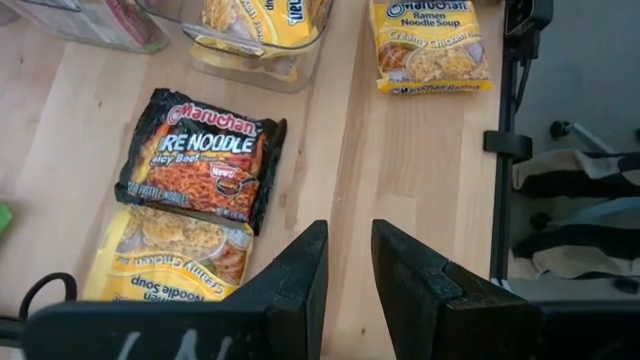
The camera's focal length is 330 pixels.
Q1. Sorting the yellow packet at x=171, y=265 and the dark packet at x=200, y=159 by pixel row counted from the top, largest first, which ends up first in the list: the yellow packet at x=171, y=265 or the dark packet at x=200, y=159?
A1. The yellow packet

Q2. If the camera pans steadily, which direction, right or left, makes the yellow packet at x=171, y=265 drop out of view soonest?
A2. Right

